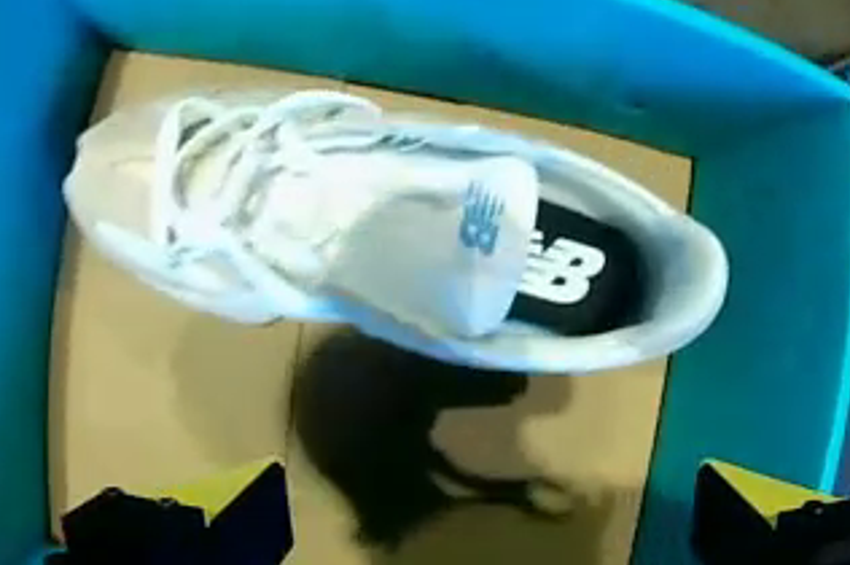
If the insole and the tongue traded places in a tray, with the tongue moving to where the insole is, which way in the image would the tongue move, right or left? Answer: right
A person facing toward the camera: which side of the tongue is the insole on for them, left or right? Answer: left
